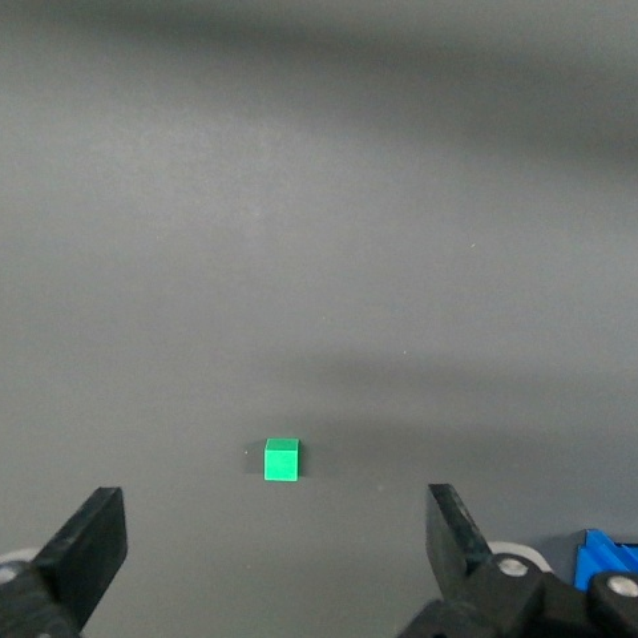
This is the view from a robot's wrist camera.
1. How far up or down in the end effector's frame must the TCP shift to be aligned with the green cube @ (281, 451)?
down: 4.4 inches
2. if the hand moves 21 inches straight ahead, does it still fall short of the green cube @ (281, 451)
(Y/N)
N
